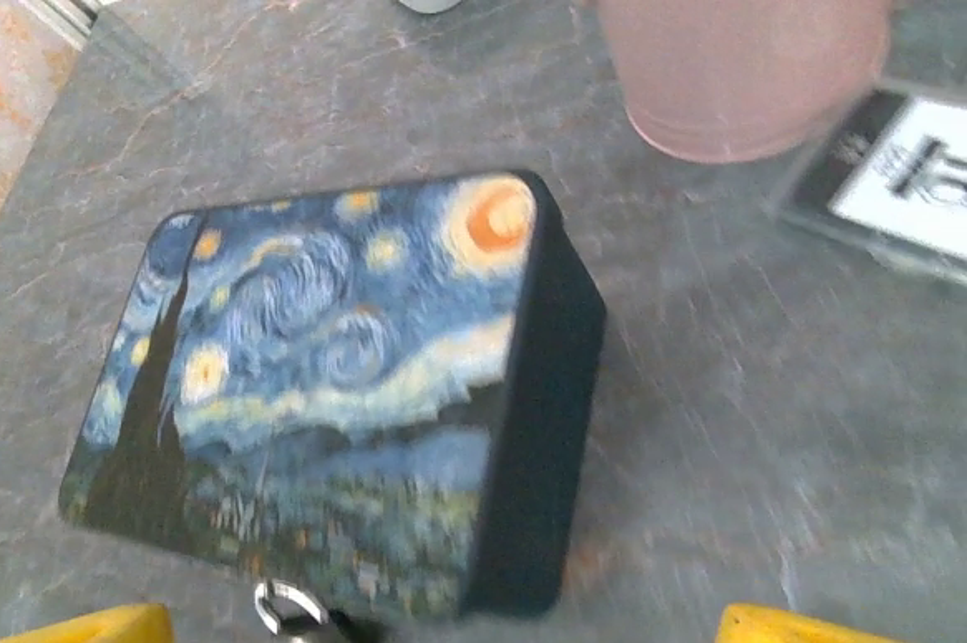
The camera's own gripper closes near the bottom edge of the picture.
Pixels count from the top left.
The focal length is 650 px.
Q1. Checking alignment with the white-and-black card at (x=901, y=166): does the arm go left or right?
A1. right

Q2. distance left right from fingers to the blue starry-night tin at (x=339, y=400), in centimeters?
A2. 3.0 centimeters left

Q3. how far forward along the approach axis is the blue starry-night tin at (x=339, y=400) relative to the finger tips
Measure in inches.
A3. 3.9 inches

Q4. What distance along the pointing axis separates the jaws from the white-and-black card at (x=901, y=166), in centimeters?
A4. 14.1 centimeters

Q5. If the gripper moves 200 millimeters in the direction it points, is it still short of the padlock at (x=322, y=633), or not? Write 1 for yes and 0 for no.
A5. 0

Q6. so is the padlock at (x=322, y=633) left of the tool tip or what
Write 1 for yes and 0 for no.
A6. 1

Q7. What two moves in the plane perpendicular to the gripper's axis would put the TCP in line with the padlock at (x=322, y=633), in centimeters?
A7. 4.1 centimeters left, 9.7 centimeters down

